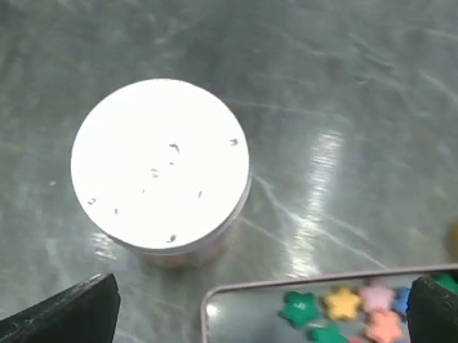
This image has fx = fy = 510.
- How far left or right of the fingertips is the lid? Tell me briefly.
- 5.2 centimeters to the left, approximately.
